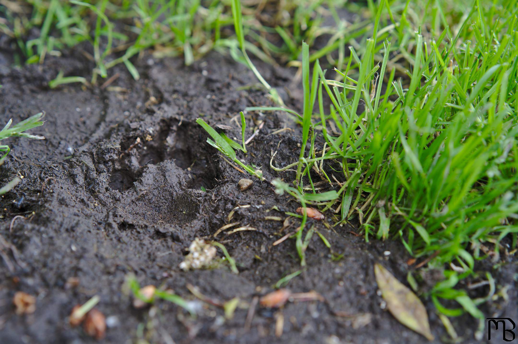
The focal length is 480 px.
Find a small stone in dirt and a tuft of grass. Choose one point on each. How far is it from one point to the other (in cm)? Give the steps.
Small stone in dirt: at (198, 255), depth ≈ 23.3 cm
Tuft of grass: at (228, 146), depth ≈ 25.7 cm
Difference across the image ≈ 5.5 cm
Depth difference = 25.7 - 23.3 = 2.4 cm
Straight-line distance = sqrt(difference across the image^2 + depth difference^2) = sqrt(5.5^2 + 2.4^2) = 6.0 cm
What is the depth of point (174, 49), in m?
0.353
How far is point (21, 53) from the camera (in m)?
0.348
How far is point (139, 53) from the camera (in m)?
0.348
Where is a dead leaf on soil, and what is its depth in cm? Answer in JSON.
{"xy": [402, 302], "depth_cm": 21.4}
